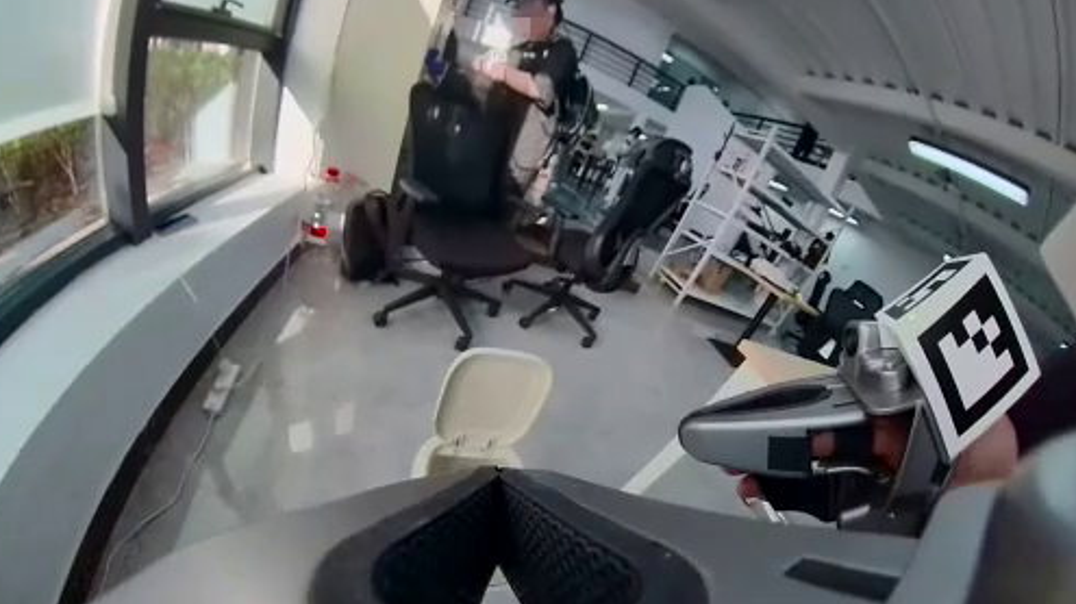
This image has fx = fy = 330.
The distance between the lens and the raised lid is 0.585 meters.
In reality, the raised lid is 0.190 meters wide.
